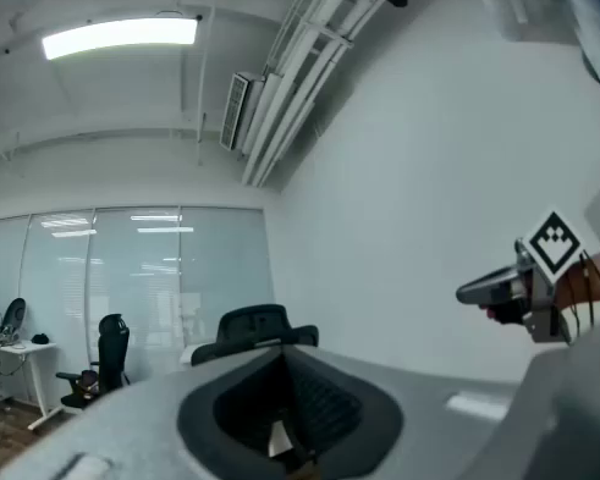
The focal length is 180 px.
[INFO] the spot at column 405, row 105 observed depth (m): 1.02
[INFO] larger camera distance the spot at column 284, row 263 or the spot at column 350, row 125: spot at column 284, row 263
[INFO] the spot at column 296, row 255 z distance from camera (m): 2.50
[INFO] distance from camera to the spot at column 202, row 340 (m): 1.94
